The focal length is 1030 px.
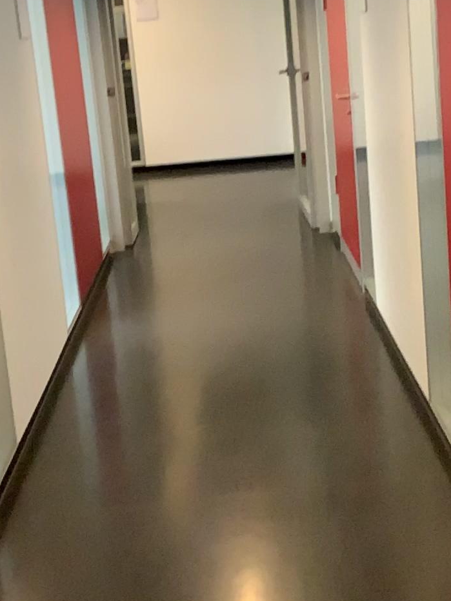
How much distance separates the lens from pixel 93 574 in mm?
3063

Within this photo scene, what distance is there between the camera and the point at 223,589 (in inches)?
115

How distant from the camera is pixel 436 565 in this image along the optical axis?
9.56 ft

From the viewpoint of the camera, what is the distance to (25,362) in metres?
4.05

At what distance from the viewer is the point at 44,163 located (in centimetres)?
449

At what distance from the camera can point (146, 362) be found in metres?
4.75

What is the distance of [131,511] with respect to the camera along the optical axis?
341cm

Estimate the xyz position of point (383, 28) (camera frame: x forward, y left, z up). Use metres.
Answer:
(4.11, -0.65, 1.12)

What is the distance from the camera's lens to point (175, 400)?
4.27 metres

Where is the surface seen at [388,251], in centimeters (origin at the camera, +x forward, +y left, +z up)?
(438, -70, 21)

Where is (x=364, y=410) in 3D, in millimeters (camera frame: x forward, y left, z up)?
(4004, -536, -422)

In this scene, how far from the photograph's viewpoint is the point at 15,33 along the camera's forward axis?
13.7 feet
